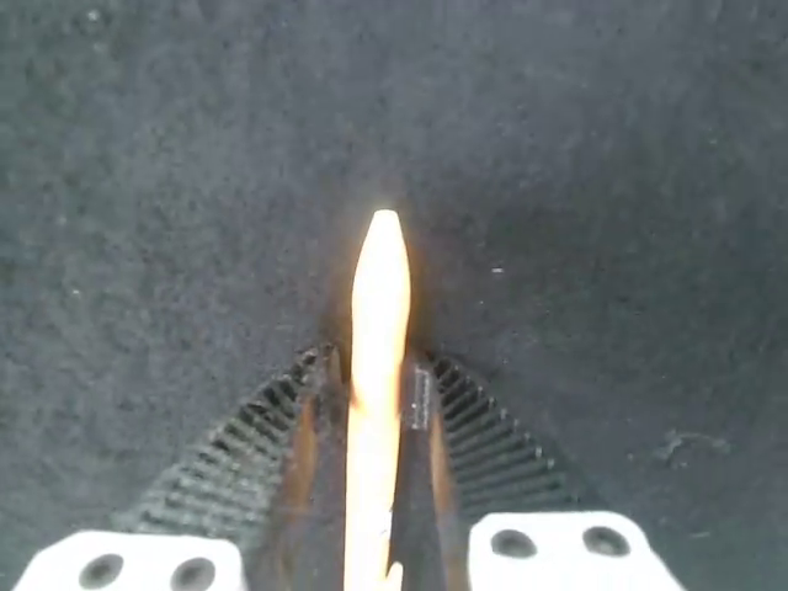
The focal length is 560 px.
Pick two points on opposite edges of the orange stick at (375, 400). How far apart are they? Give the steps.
Actual span: about 1.1 cm
Opposite edges: (349, 399), (399, 401)
Span in pixels = sqrt((399 - 349)^2 + (401 - 399)^2) = 50 px
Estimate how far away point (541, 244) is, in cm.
10.8
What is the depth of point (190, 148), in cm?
10.0
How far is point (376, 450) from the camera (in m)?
0.123
